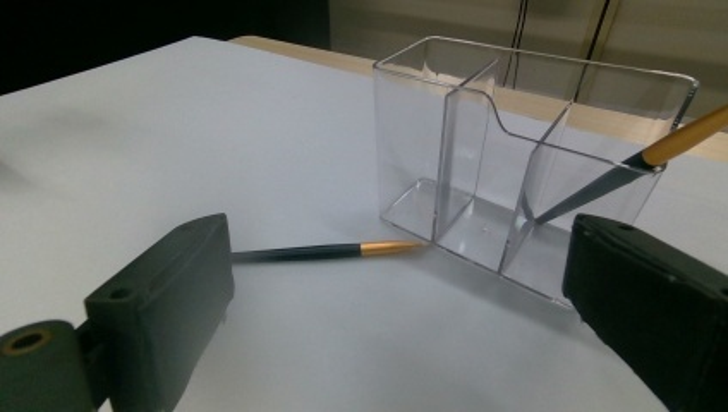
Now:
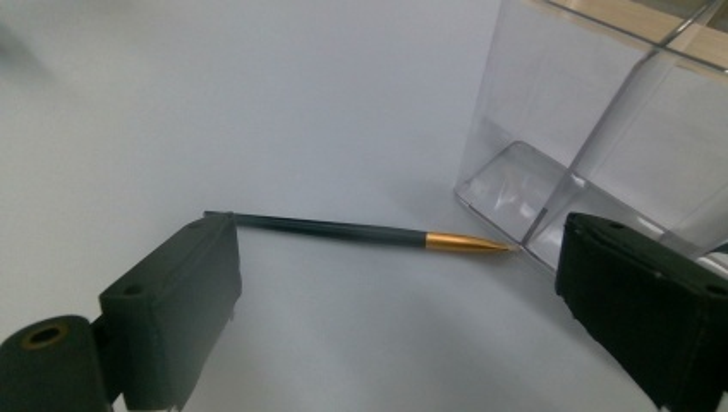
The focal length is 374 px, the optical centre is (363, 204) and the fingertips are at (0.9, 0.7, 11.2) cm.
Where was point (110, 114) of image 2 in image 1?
[91, 202]
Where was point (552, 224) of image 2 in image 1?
[453, 226]
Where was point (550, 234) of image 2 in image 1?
[451, 232]
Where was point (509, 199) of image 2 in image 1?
[422, 216]
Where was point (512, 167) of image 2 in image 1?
[421, 195]
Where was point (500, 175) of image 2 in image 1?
[413, 202]
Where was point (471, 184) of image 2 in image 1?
[391, 210]
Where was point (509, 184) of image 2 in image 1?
[420, 206]
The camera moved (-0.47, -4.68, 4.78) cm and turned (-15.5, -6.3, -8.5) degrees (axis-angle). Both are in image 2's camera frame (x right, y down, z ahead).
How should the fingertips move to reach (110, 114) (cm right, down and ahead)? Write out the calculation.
In image 1: (91, 202)
Lens distortion: small
Corrected for the turn = (91, 202) rotated by (15.5, 6.3, 8.5) degrees = (148, 65)
Disparity in y = 65 − 114 = -49 px
Pixels from centre = 65 − 204 = -139 px
Depth = (focal length × move down − pixels from centre × move ahead) / disparity = (374 × (-4.68) − (-139) × 4.78) / (-49) = (-1750.32 − (-664.42)) / (-49) = -1085.9 / (-49) = 22.2 cm
Right of the camera = (x − centre x) × depth / focal length = (110 − 363) × 22.2 / 374 = -15.0 cm
Down from the camera = (y − centre y) × depth / focal length = (114 − 204) × 22.2 / 374 = -5.3 cm
Offset = (right, down, depth) − fingertips = (-15.0, -5.3, 22.2) − (0.9, 0.7, 11.2) = (-15.9, -6.0, 11.0) cm
Is that point where the fingertips would close? no
